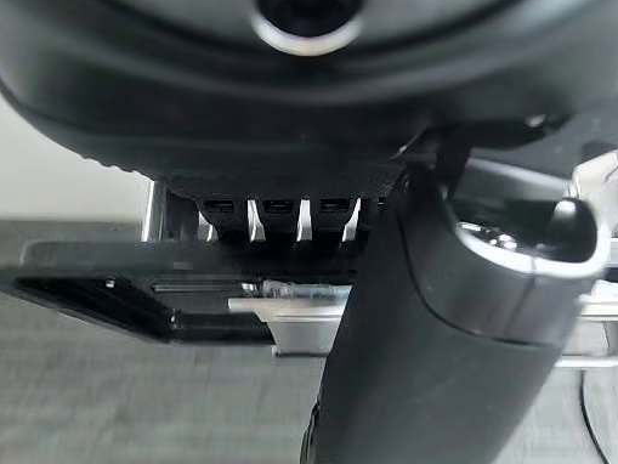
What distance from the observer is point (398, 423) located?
0.065m

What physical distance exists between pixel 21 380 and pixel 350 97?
0.896 m

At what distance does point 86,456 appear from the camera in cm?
64.3

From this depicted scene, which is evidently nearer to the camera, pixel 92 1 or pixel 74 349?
pixel 92 1

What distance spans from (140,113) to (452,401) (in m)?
0.067

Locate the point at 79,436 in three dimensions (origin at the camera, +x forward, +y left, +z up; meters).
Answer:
(0.652, 0.428, -0.381)

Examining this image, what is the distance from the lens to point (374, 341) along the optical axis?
64 mm

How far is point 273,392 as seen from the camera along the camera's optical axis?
67.4 centimetres

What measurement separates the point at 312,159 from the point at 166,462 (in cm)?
76.7

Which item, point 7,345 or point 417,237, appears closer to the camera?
point 417,237

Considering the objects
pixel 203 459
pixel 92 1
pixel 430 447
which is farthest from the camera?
pixel 203 459

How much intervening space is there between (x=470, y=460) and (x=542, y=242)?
0.043 meters

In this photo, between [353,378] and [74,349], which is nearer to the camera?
[353,378]

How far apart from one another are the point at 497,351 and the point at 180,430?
74.6 cm

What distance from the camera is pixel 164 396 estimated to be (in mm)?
673

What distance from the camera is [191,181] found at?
82 mm

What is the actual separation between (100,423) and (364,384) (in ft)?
2.587

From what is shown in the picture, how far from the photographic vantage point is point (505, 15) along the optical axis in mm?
44

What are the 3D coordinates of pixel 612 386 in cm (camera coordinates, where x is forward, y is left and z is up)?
(66.3, -56.7, -28.9)

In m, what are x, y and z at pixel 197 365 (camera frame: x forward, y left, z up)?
(0.689, 0.216, -0.258)

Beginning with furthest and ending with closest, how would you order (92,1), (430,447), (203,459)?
(203,459)
(430,447)
(92,1)

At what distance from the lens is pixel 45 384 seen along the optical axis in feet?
2.230

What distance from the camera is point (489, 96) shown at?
0.051m
